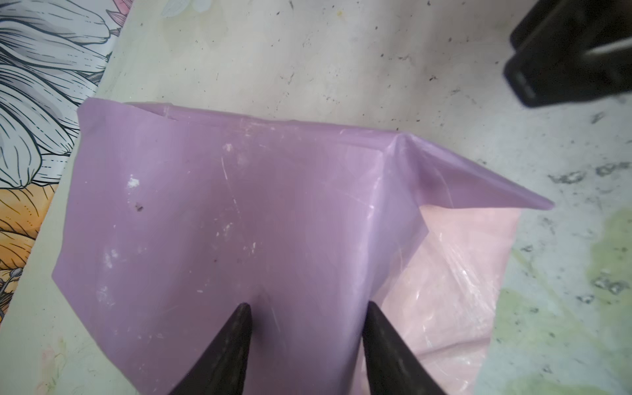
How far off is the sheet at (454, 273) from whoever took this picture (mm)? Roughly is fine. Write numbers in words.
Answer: one hundred twenty-nine millimetres
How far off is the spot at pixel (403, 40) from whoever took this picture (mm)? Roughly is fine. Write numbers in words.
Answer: one hundred sixty-three millimetres
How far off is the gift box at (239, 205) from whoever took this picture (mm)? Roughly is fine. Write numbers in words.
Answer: one hundred three millimetres
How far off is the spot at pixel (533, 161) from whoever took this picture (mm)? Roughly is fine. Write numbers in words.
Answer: one hundred twenty-seven millimetres
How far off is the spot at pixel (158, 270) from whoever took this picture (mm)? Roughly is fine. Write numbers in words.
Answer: one hundred fourteen millimetres
